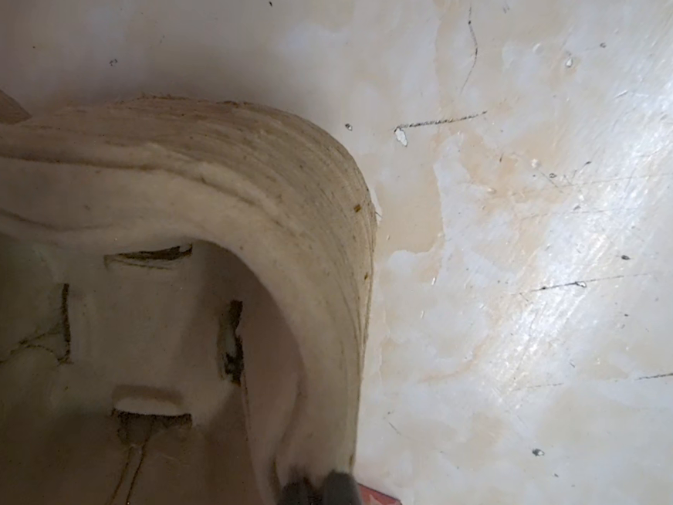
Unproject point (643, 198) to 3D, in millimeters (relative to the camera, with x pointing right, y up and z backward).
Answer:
(117, 20, -205)

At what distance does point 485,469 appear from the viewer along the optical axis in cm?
24.4

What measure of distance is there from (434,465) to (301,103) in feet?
0.535

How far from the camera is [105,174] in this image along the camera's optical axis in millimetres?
80

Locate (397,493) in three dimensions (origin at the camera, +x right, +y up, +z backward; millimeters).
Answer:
(28, -105, -251)

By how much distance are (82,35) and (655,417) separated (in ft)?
0.920

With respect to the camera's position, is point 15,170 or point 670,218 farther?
point 670,218

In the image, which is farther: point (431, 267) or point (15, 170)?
point (431, 267)

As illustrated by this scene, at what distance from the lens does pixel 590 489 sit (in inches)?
9.58

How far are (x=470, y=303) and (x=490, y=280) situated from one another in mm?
12

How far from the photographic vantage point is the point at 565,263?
0.214 m

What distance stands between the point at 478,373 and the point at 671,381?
77 millimetres

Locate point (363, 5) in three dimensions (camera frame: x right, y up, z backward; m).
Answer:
(0.010, 0.087, -0.190)

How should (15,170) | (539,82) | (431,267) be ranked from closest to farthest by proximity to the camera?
(15,170)
(539,82)
(431,267)

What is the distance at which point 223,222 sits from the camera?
8.1 cm

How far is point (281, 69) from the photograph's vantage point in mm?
199

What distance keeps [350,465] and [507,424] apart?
0.534ft

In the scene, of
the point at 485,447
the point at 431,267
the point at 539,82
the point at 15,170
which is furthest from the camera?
the point at 485,447

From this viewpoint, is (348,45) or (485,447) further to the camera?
(485,447)

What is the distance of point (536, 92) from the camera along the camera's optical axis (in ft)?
0.642

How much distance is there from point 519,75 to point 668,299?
0.341ft

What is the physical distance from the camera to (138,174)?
81 millimetres

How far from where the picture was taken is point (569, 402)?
0.760 feet
